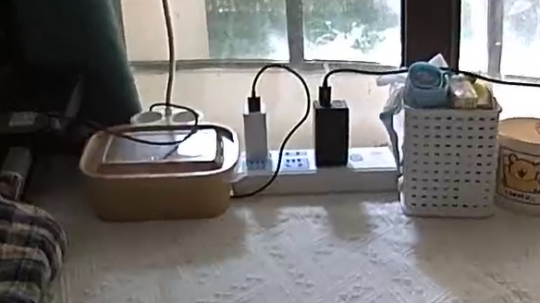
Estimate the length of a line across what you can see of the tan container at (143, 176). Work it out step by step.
True span ≈ 15.4 cm
Edge pixels: (82, 173), (234, 173)
Apparent span = 234 - 82 = 152 px
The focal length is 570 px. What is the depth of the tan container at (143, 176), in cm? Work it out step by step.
Depth = focal length * true span / apparent span = 570 * 15.4 / 152 = 57.8 cm
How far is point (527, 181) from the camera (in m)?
0.529
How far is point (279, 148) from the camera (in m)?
0.672
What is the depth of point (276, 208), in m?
0.605
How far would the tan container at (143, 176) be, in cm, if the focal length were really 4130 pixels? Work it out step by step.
Depth = focal length * true span / apparent span = 4130 * 15.4 / 152 = 418.4 cm
